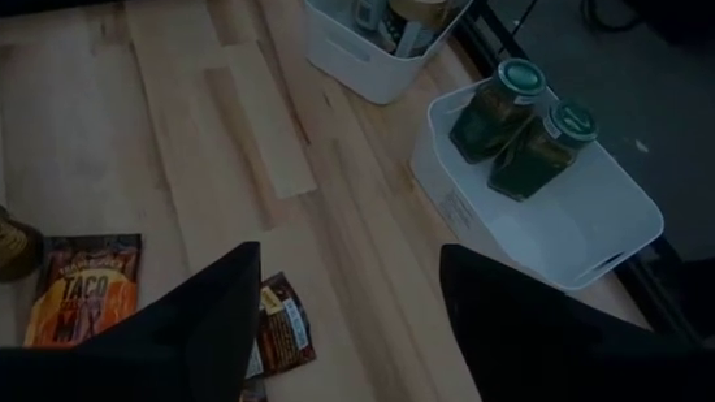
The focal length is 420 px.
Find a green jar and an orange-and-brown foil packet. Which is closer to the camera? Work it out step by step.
Green jar: pixel (499, 112), depth ≈ 38.4 cm
Orange-and-brown foil packet: pixel (86, 292), depth ≈ 34.0 cm
Comparison: 34.0 < 38.4
Answer: orange-and-brown foil packet
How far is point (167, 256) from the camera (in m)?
0.372
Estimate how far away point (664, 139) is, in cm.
164.3
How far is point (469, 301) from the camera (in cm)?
8.9
